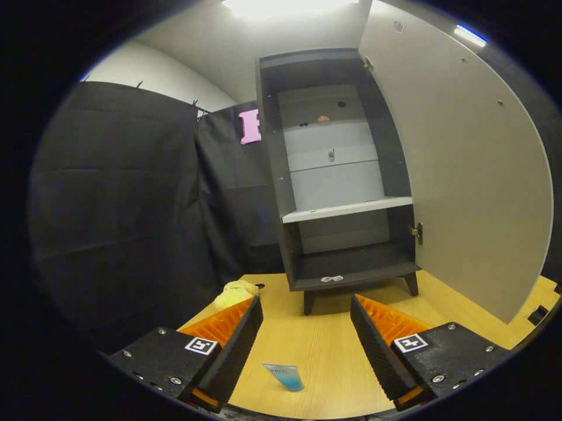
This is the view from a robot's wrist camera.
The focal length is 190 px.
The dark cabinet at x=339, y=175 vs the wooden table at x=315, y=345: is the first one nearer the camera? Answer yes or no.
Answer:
No
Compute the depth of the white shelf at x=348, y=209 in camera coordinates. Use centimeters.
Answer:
About 43.0 centimeters
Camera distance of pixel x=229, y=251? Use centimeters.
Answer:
About 106.6 centimeters
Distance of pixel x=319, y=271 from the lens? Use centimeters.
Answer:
About 49.2 centimeters
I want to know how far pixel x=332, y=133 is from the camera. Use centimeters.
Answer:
About 67.9 centimeters
